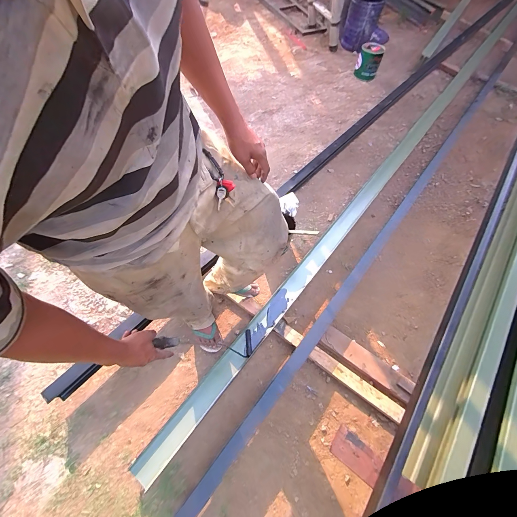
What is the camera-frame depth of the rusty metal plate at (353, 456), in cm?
82.1
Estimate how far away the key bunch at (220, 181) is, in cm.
54.6
